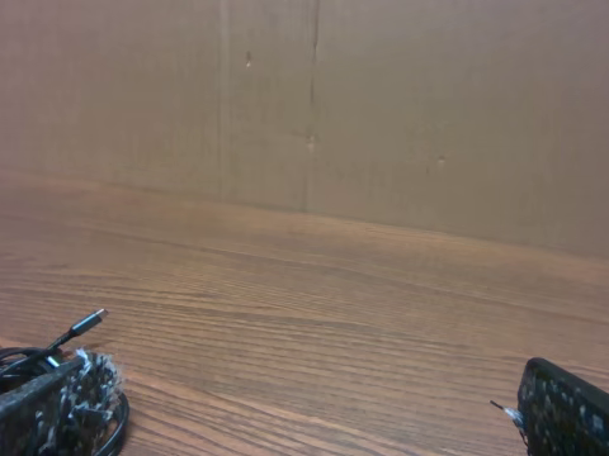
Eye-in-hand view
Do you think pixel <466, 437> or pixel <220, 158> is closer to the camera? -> pixel <466, 437>
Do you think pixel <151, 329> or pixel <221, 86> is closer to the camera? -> pixel <151, 329>
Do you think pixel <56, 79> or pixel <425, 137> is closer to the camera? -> pixel <425, 137>
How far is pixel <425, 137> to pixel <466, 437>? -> 15.5 inches
